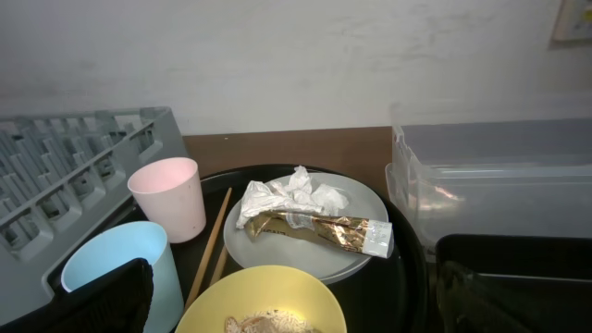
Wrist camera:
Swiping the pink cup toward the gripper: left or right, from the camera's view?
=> Right
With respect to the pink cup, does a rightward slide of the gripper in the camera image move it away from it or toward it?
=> Away from it
